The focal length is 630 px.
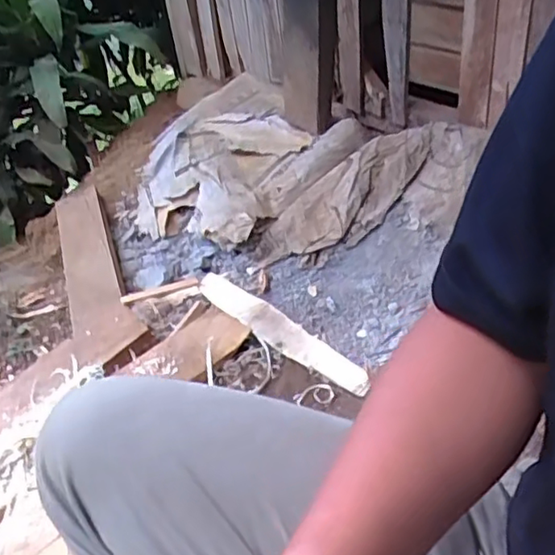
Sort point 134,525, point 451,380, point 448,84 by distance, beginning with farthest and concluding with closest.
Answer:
1. point 448,84
2. point 134,525
3. point 451,380

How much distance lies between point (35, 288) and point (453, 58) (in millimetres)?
1111

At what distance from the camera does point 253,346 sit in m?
1.11

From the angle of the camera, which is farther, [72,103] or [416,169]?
[72,103]

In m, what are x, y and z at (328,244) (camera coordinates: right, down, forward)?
(0.096, -0.063, 1.196)

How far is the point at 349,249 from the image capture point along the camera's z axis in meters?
1.18

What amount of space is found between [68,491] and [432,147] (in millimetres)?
921

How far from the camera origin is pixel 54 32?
1.98 metres

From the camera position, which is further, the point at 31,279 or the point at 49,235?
the point at 49,235

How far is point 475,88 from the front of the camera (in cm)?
129.7

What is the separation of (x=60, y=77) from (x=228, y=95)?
3.163ft

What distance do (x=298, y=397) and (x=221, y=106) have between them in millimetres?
814

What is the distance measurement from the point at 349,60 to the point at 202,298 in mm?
648

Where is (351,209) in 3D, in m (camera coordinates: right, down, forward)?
(0.139, -0.127, 1.185)

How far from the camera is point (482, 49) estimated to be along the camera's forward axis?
1230 mm

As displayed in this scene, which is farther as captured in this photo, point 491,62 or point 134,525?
point 491,62

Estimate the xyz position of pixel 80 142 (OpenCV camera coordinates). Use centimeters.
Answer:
(-73.3, -50.0, 233.4)

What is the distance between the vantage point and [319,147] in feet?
4.14

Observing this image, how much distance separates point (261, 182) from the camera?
127.7 centimetres

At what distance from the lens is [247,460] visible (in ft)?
1.41

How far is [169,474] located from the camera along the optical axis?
0.41 m

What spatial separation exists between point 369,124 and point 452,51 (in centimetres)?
26.6

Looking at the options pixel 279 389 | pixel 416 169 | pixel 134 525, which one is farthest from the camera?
pixel 416 169
